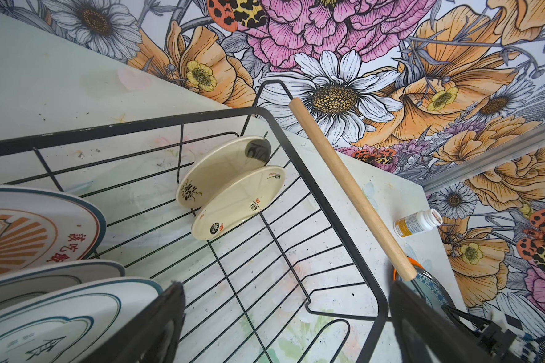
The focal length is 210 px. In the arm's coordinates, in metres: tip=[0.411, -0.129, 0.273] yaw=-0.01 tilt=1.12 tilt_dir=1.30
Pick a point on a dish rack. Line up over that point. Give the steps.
Dish rack: at (325, 204)
Going straight down, the gripper lands at: (194, 316)
Error right in the picture ≈ 0.118 m
Error up in the picture ≈ 0.118 m
Picture right, in the arm's axes = (cos(yaw), sin(yaw)) = (cos(-0.01), sin(-0.01)) = (1.000, -0.010)
Picture up, in the arm's axes = (-sin(yaw), cos(yaw)) = (0.010, 1.000)
Move = error right × picture right + error up × picture up = 0.118 × (1.000, -0.010) + 0.118 × (0.010, 1.000) = (0.119, 0.117) m
Goal = tip + move = (0.411, -0.129) + (0.119, 0.117) = (0.530, -0.012) m
Length of the move = √(0.119² + 0.117²) = 0.167 m
Already lined up (within 0.02 m)? 0.167 ≥ 0.02, so no
